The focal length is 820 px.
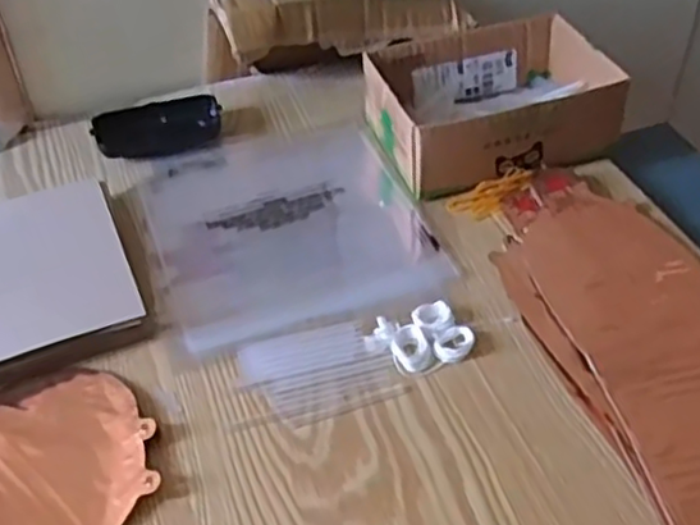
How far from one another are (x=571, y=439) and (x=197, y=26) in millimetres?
530

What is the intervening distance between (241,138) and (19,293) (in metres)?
0.238

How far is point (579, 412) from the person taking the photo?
516 millimetres

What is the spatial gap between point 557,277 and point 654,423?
0.413 ft

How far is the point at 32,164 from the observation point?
728 mm

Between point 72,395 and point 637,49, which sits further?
point 637,49

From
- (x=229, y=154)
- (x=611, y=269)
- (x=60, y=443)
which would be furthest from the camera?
(x=229, y=154)

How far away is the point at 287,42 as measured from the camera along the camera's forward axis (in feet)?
2.485

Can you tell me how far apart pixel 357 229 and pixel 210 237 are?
0.116 m

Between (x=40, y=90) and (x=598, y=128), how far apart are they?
502mm

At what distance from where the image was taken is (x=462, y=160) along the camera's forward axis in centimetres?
64.6

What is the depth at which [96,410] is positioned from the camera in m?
0.522

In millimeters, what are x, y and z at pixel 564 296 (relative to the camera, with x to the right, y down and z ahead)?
(150, 24, 578)

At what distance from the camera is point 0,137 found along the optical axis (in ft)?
2.432

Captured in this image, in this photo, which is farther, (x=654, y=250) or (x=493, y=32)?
(x=493, y=32)

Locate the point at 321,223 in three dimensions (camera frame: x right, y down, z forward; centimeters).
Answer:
(-2.2, -3.1, 65.0)

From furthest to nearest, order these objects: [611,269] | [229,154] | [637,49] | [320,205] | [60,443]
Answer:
[637,49] > [229,154] > [320,205] > [611,269] > [60,443]

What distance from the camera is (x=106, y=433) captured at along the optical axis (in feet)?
1.673

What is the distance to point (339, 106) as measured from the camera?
2.525 ft

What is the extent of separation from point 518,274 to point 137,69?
1.413 feet

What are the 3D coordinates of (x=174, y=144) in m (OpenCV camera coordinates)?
(-0.156, -0.105, 0.728)

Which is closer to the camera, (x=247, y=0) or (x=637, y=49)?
(x=247, y=0)

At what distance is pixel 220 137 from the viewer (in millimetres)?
748
